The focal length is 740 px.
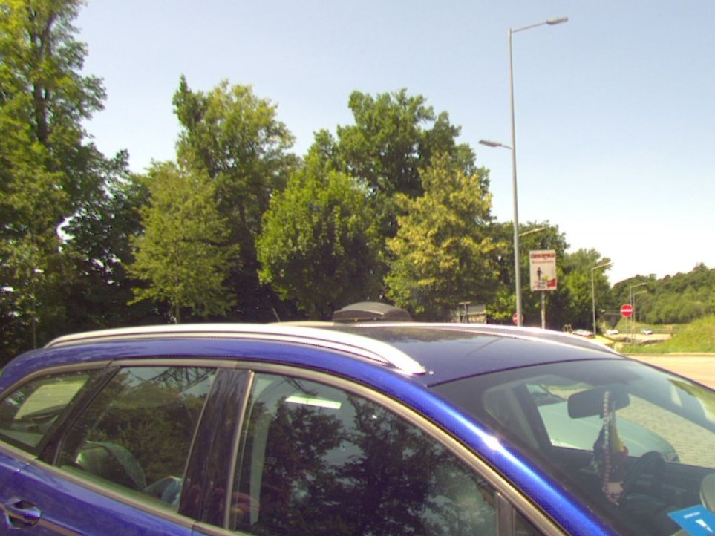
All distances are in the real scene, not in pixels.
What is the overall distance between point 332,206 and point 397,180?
3622cm

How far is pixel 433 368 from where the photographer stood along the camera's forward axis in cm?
254

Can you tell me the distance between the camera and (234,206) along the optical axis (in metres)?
47.2

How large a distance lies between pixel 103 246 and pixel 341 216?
1245 cm

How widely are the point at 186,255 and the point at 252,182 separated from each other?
59.9 ft

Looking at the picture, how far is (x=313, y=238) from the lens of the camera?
35111 millimetres

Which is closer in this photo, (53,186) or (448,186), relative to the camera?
(448,186)

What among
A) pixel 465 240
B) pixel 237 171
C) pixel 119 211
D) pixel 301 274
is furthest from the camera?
pixel 237 171

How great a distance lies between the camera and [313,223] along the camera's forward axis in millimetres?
34771

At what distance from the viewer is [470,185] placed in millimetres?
24472

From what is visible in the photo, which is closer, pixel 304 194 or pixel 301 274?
pixel 304 194

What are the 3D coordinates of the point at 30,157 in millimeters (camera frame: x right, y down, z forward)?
(-13748, -4501, 32691)

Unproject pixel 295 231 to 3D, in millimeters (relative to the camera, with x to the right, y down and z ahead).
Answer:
(-2871, -1642, 35752)

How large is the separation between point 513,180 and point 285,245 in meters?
12.2

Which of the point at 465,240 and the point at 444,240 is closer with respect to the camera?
the point at 465,240

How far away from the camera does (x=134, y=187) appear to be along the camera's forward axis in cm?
4319

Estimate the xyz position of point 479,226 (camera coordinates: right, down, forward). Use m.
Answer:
(4.06, -1.32, 24.47)

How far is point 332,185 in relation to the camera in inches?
1417

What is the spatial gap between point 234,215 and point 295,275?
57.3 ft

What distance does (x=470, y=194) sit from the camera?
24.5m

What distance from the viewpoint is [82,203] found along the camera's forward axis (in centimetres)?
4137

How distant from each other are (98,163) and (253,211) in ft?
42.6

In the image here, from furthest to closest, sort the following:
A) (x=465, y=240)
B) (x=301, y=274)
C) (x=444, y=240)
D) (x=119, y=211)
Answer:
(x=119, y=211), (x=301, y=274), (x=444, y=240), (x=465, y=240)
